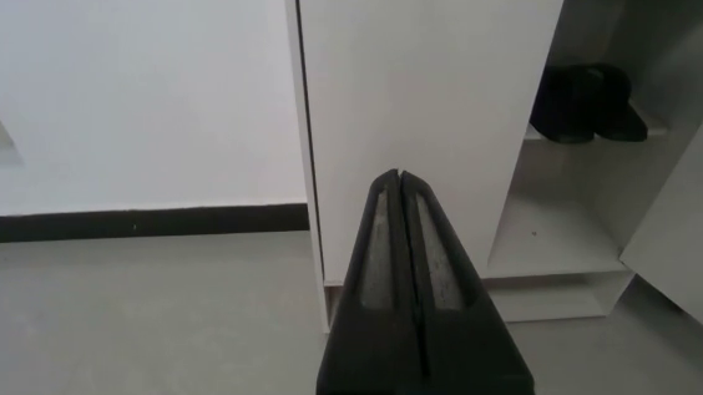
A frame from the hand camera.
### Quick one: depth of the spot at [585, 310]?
70.6 centimeters

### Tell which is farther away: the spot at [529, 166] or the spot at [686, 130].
The spot at [529, 166]

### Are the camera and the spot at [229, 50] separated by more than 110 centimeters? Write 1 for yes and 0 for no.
0

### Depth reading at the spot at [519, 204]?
72.6 centimeters

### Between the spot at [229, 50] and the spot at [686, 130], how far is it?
64.3 centimeters

